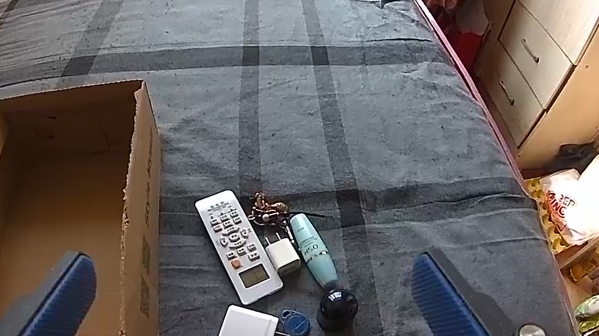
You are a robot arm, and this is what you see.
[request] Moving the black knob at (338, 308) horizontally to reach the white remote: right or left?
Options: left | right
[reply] left
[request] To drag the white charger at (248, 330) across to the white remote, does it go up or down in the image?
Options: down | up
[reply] up
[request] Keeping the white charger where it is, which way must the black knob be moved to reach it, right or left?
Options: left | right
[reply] left
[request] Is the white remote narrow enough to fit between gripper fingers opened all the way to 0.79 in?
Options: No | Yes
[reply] No
